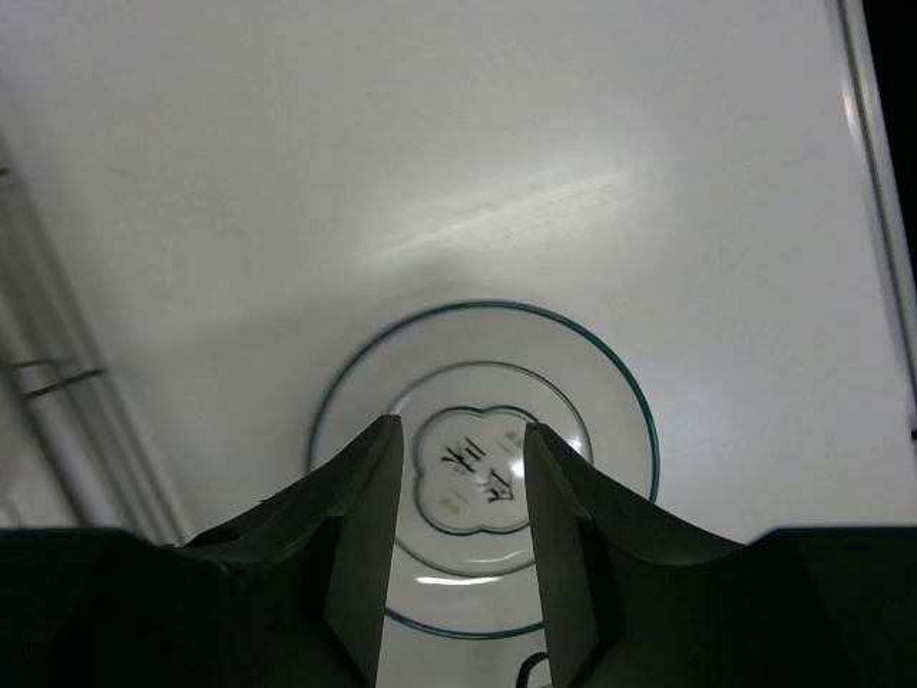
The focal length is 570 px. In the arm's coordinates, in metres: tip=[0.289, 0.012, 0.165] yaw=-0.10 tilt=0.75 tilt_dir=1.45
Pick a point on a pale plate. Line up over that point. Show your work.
Pale plate: pixel (609, 416)
Where the gripper would land: (453, 357)
Offset right in the picture ≈ 0.092 m
Offset up in the picture ≈ -0.036 m
Picture right, in the arm's axes = (cos(yaw), sin(yaw)) = (cos(-0.10), sin(-0.10)) = (0.995, -0.100)
Picture up, in the arm's axes = (-sin(yaw), cos(yaw)) = (0.100, 0.995)
Move = offset right * picture right + offset up * picture up = 0.092 * (0.995, -0.100) + (-0.036) * (0.100, 0.995) = (0.088, -0.045) m
New position = tip + move = (0.289, 0.012) + (0.088, -0.045) = (0.377, -0.033) m
Length of the move = sqrt(0.088^2 + (-0.045)^2) = 0.099 m
Lined up before moving (within 0.02 m)? 0.099 >= 0.02, so no
